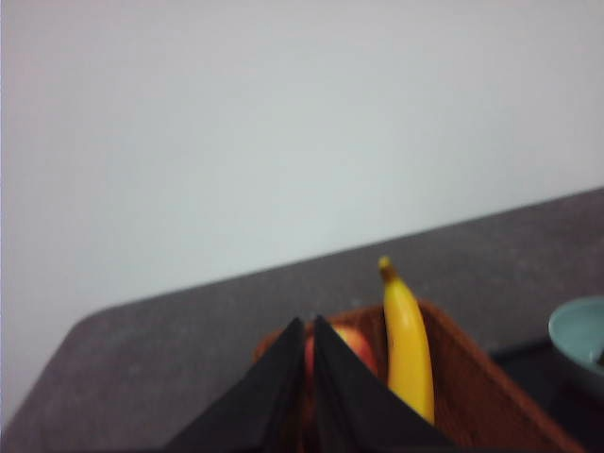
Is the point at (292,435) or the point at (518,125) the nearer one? The point at (292,435).
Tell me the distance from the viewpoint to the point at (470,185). About 79.8 centimetres.
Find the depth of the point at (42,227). About 66.9 centimetres.
